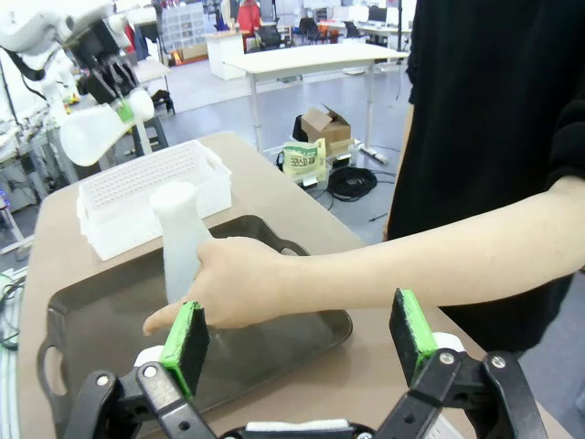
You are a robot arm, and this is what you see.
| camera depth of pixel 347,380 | 34.9 centimeters |
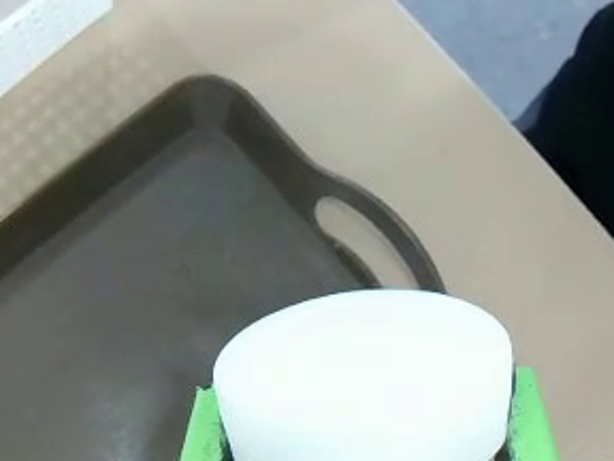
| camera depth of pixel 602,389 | 43.0 centimeters |
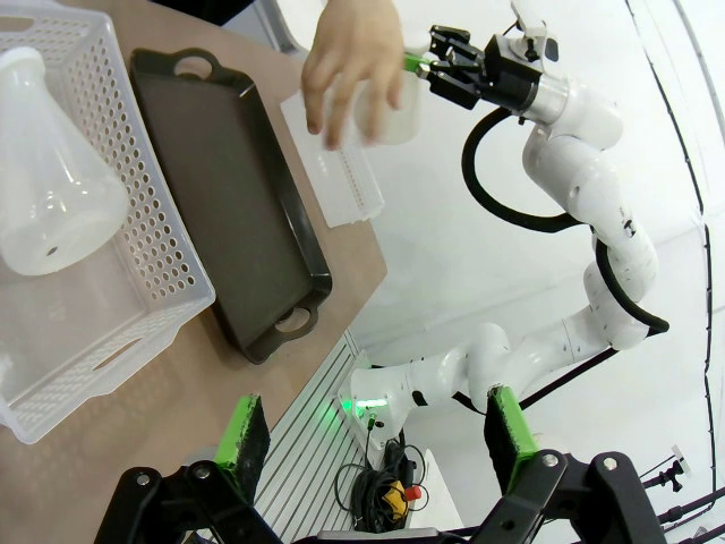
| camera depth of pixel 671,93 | 120.1 centimeters |
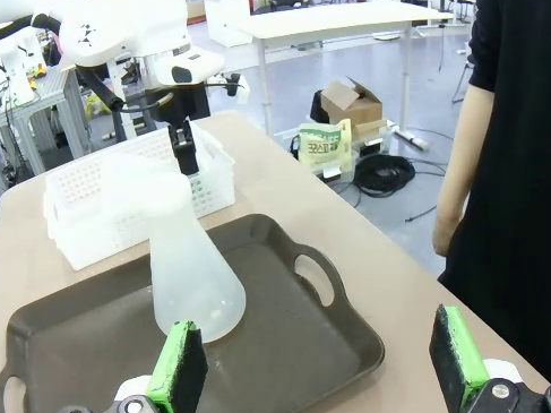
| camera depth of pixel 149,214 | 34.5 centimeters |
